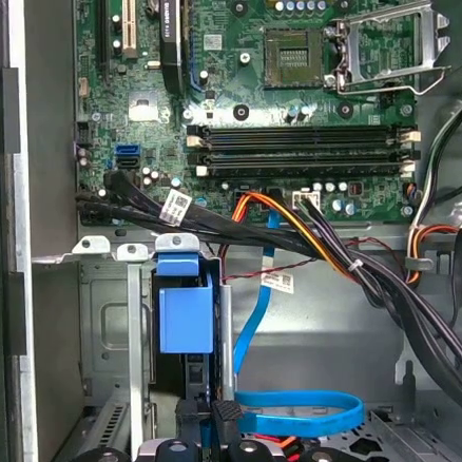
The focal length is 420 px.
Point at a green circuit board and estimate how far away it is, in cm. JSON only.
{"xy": [283, 44], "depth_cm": 30.1}
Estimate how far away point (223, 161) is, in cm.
29.3
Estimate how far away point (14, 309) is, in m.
0.157
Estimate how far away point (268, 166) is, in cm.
29.2
